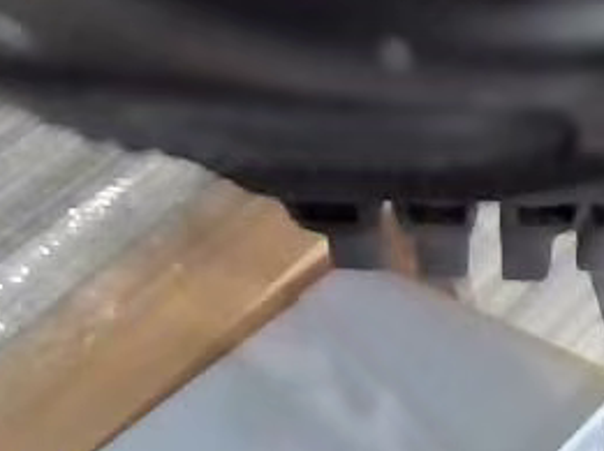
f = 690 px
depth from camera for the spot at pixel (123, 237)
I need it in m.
approx. 0.743 m
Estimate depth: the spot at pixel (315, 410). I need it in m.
approx. 0.475 m
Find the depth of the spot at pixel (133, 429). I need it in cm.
approx. 57.3 cm
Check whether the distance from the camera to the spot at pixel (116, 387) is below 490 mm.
no
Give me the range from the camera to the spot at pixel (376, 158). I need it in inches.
approx. 2.6 in
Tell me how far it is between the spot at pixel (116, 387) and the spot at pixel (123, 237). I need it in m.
approx. 0.174 m
